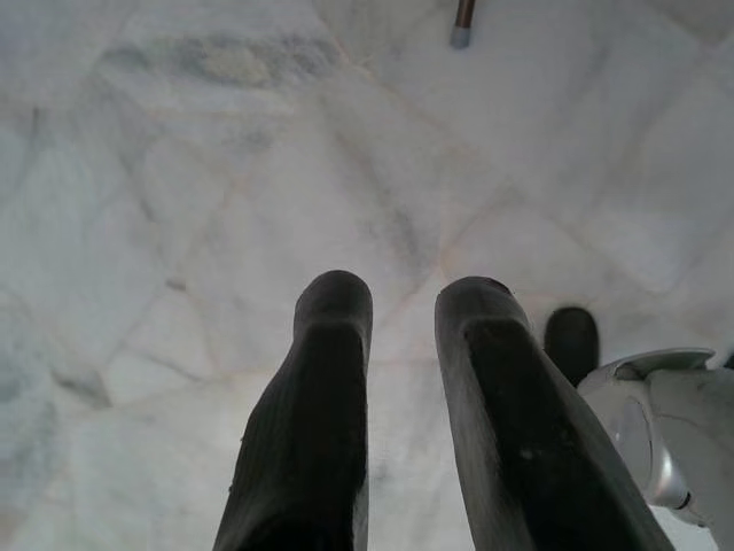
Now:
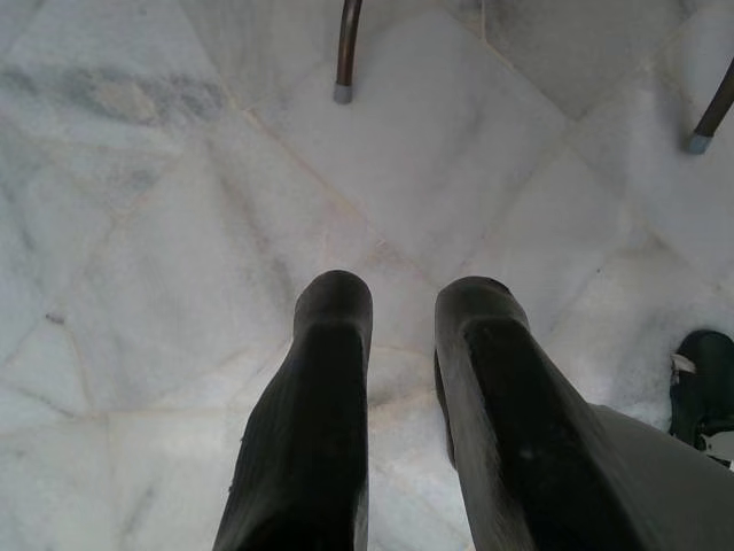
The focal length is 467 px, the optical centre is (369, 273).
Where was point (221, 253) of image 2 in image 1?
[341, 208]
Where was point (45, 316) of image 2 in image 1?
[166, 283]
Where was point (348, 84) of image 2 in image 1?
[467, 26]
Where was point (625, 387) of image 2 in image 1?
out of view
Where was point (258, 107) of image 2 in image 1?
[372, 60]
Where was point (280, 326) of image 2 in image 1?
[404, 278]
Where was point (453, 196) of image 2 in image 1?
[580, 135]
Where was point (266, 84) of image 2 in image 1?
[379, 36]
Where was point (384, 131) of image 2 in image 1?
[504, 73]
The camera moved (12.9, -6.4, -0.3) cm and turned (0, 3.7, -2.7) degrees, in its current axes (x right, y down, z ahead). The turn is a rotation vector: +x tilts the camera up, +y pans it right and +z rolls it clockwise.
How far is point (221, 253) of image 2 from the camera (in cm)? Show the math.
Match in image 1: (341, 208)
Lens distortion: small
Corrected for the turn = (341, 208) rotated by (0, -3.7, 2.7) degrees = (314, 206)
Shift in x = 314 − 221 = 93 px
Pixels from centre = 314 − 369 = -55 px
Depth = (focal length × move right − pixels from centre × move ahead) / shift = (467 × 12.9 − (-55) × (-0.3)) / 93 = (6024.3 − 16.5) / 93 = 6007.8 / 93 = 64.6 cm
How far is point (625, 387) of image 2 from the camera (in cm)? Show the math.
Match in image 1: out of view, so can't triangulate
Depth ≈ 59.5 cm
